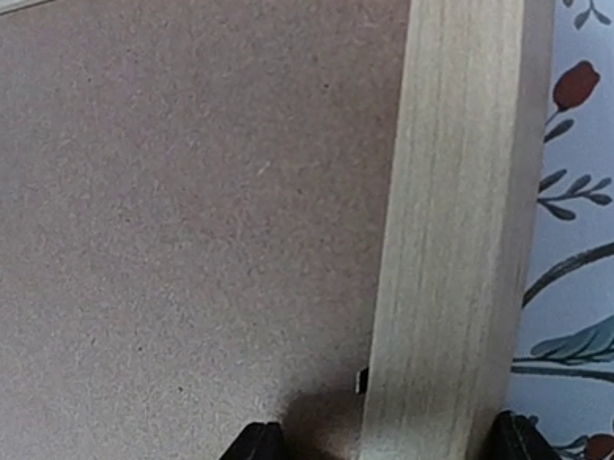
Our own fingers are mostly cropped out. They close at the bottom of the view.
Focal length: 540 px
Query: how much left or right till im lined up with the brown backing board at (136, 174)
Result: 6.1 centimeters left
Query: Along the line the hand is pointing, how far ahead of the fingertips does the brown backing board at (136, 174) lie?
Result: 5.0 centimeters
